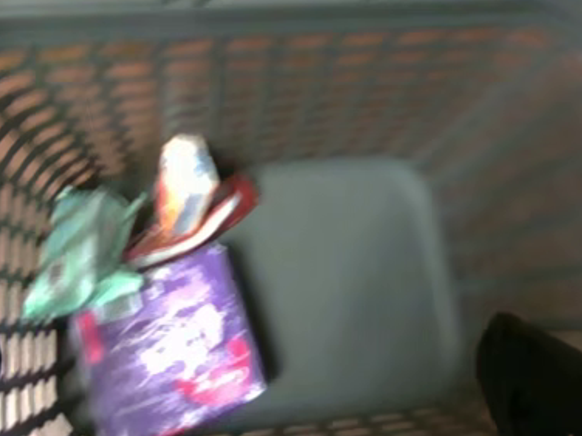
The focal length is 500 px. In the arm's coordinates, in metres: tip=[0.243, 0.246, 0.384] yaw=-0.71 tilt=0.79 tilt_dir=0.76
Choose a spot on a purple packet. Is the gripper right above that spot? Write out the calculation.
Purple packet: pixel (169, 365)
Going straight down, the gripper lands at: (194, 336)
Offset right in the image ≈ -0.017 m
Offset up in the image ≈ -0.021 m
Image right, in the arm's axes = (cos(yaw), sin(yaw)) = (cos(-0.71), sin(-0.71)) = (0.758, -0.652)
Image up, in the arm's axes = (-sin(yaw), cos(yaw)) = (0.652, 0.758)
Move = offset right × image right + offset up × image up = -0.017 × (0.758, -0.652) + (-0.021) × (0.652, 0.758) = (-0.027, -0.005) m
New position = tip + move = (0.243, 0.246) + (-0.027, -0.005) = (0.216, 0.241) m
Distance to move = √((-0.027)² + (-0.005)²) = 0.027 m
Lined up (within 0.02 m)? 0.027 ≥ 0.02, so no
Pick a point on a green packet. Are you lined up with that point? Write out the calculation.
Green packet: pixel (84, 275)
Going straight down, the gripper lands at: (194, 336)
Offset right in the image ≈ -0.082 m
Offset up in the image ≈ 0.040 m
Image right, in the arm's axes = (cos(yaw), sin(yaw)) = (cos(-0.71), sin(-0.71)) = (0.758, -0.652)
Image up, in the arm's axes = (-sin(yaw), cos(yaw)) = (0.652, 0.758)
Move = offset right × image right + offset up × image up = -0.082 × (0.758, -0.652) + 0.040 × (0.652, 0.758) = (-0.036, 0.084) m
New position = tip + move = (0.243, 0.246) + (-0.036, 0.084) = (0.207, 0.330) m
Distance to move = √((-0.036)² + 0.084²) = 0.091 m
Lined up (within 0.02 m)? 0.091 ≥ 0.02, so no
